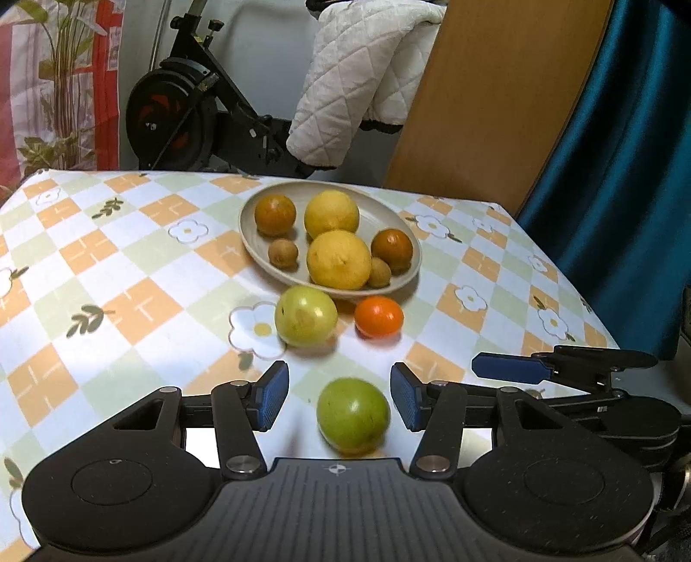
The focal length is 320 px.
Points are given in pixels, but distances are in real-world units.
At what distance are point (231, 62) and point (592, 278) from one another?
4.738 feet

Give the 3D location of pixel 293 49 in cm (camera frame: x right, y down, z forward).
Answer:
(-17.0, -94.1, 98.4)

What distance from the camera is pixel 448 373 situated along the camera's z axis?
268mm

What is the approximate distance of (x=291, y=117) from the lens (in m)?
1.177

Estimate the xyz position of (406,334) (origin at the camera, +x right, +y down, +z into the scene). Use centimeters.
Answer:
(6.3, 3.8, 28.9)

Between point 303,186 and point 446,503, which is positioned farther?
point 303,186

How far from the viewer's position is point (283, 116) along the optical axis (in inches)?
46.35

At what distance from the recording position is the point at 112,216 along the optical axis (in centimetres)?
30.0

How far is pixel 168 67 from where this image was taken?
826mm

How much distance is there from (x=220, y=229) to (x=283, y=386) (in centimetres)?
24.1

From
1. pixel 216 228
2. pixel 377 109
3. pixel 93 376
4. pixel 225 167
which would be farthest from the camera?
pixel 225 167

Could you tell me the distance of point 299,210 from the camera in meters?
0.371

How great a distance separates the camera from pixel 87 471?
0.143 feet

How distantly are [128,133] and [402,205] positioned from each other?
48.95 inches

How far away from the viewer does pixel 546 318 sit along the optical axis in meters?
0.364

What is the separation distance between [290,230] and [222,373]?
18.2 cm

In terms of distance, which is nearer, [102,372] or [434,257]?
[102,372]

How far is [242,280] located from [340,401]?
0.507 ft

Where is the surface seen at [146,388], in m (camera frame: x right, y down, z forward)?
(-0.133, 0.067, 0.190)

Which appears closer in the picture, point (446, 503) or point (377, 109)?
point (446, 503)

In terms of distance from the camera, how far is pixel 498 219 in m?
0.551

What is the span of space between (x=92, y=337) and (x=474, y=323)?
362 mm

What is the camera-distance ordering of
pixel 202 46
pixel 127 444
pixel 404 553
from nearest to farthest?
pixel 404 553, pixel 127 444, pixel 202 46
